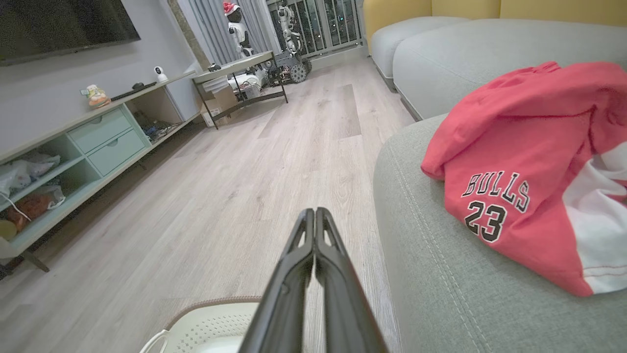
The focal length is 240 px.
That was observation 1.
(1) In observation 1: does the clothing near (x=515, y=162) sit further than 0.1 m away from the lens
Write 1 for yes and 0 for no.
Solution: 1
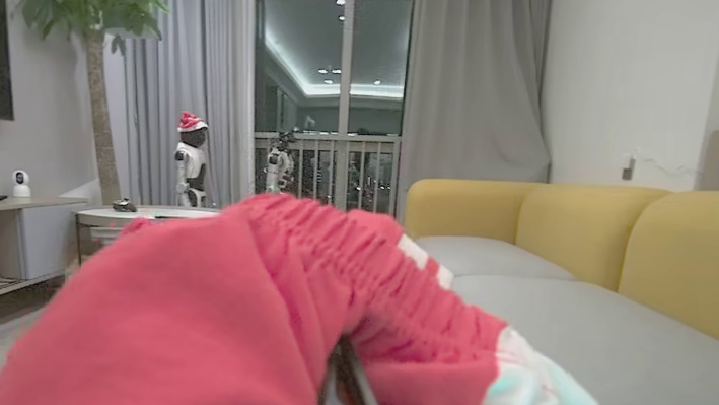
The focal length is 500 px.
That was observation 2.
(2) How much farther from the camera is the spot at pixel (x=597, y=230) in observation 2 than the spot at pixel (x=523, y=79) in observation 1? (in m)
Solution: 1.68 m
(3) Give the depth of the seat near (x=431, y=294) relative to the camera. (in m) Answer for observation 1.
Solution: 0.24 m
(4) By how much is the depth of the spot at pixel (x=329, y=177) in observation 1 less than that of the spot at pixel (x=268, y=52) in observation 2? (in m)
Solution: 3.13 m
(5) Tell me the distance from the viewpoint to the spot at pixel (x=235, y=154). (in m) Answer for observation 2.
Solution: 3.85 m
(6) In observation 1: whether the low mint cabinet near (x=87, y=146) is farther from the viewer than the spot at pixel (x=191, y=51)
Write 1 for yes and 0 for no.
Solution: 0
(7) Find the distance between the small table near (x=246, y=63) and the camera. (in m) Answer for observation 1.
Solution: 2.09 m
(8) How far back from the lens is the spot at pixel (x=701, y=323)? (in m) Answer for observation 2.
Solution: 1.30 m
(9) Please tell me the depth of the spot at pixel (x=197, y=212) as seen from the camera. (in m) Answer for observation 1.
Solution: 1.14 m
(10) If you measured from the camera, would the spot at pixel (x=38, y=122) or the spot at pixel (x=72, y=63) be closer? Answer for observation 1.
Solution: The spot at pixel (x=38, y=122)
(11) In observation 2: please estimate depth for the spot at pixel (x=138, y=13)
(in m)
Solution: 3.09 m
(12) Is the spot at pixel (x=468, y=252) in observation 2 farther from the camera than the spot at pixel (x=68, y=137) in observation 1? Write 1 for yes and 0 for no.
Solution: 1
